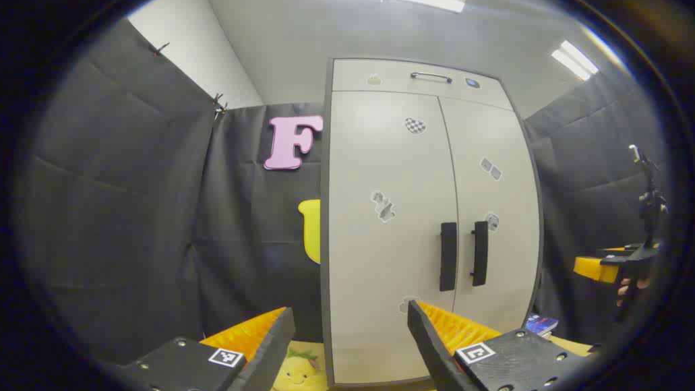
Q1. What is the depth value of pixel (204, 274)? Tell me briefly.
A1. About 81.0 cm.

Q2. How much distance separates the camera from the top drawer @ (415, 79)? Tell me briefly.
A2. Depth: 50.4 cm.

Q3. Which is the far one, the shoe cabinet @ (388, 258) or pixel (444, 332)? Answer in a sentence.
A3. It would be the shoe cabinet @ (388, 258).

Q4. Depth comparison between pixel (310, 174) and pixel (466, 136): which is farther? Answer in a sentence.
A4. That would be pixel (310, 174).

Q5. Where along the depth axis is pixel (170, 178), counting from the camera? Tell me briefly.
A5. Roughly 71.8 cm.

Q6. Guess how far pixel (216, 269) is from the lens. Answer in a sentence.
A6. It's about 83.6 cm away.

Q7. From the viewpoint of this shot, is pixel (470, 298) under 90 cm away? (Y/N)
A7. Y.

